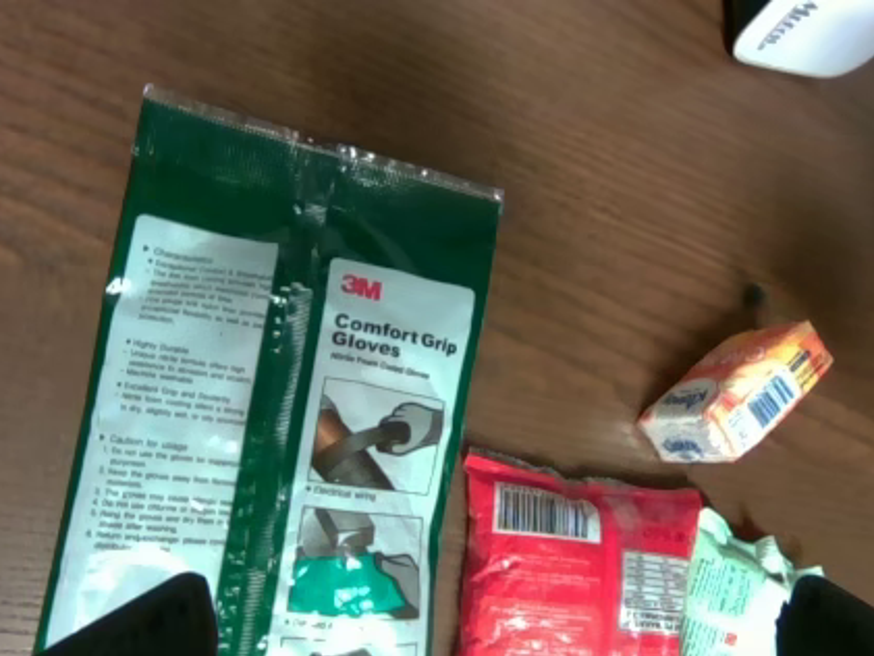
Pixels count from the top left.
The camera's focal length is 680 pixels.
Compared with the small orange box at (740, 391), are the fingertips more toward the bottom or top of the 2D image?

The fingertips are closer to the bottom edge than the small orange box at (740, 391).

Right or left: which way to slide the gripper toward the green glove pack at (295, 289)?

Going by the photo, left.

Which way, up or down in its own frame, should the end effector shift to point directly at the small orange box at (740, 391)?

The gripper should go down.

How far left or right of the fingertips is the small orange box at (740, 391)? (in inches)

Estimate: 4.0in right.

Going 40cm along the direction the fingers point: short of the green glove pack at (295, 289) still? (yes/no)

No.

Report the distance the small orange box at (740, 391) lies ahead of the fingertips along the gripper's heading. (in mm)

The small orange box at (740, 391): 176mm.

